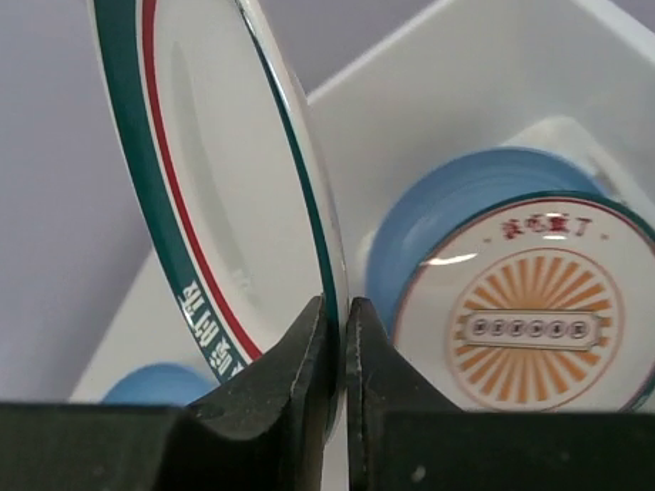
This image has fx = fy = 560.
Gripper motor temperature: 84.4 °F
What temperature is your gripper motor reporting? 84.4 °F
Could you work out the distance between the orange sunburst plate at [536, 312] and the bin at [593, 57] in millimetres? 172
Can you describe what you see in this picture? A black gripper holds a white plate with a green and red rim above a white container, where there are blue round items and another plate with an orange sunburst design.
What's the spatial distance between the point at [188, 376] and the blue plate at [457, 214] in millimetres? 315
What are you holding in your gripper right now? A white plate with a green and red rim
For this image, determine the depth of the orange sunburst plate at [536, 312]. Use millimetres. 375
